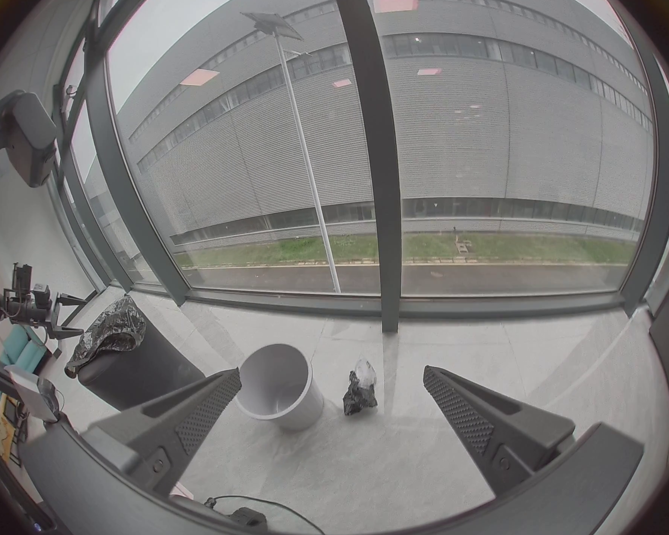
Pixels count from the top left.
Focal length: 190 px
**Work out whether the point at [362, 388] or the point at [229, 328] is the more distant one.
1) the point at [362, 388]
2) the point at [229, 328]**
2) the point at [229, 328]

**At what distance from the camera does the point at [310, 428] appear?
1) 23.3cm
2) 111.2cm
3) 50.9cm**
3) 50.9cm

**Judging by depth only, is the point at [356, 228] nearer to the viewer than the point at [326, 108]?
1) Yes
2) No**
2) No

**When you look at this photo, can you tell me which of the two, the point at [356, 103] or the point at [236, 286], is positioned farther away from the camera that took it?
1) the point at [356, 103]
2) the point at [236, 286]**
2) the point at [236, 286]

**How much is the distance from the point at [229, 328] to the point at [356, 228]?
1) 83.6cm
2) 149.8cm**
1) 83.6cm

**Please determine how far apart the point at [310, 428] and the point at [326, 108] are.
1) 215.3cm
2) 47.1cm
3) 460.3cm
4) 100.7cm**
4) 100.7cm

